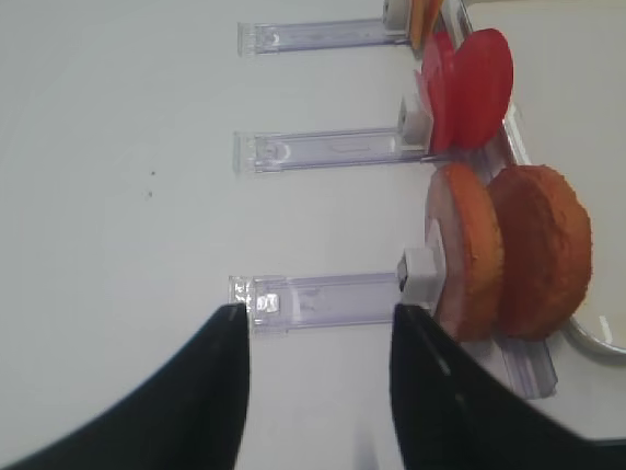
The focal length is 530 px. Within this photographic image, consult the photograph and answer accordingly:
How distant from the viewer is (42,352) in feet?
1.094

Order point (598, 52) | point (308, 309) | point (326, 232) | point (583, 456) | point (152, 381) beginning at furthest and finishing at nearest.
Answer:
1. point (598, 52)
2. point (326, 232)
3. point (308, 309)
4. point (152, 381)
5. point (583, 456)

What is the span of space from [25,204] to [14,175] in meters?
0.032

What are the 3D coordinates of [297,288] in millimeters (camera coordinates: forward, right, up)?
(349, -10, -35)

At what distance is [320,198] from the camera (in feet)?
1.270

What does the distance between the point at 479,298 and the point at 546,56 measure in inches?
11.72

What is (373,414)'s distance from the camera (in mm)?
308

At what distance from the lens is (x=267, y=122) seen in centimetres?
42.9

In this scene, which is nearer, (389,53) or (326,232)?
(326,232)

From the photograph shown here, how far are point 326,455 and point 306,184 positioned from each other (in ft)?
0.600

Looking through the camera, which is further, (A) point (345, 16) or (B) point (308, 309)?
(A) point (345, 16)

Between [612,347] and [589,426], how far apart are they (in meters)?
0.045

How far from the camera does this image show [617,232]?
0.364 metres

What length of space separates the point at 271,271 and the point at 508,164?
190 millimetres

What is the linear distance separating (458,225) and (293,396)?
0.448ft

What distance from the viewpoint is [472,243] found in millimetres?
252

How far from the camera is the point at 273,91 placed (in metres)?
0.448

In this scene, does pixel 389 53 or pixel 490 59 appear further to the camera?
pixel 389 53

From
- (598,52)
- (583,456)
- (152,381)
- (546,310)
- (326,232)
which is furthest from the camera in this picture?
(598,52)

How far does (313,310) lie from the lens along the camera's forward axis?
34.1cm

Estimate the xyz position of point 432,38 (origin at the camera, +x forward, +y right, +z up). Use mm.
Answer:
(367, 84, 137)

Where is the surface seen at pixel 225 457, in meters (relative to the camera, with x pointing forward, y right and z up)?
(0.101, -0.016, -0.040)

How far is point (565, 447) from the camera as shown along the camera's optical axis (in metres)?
0.068
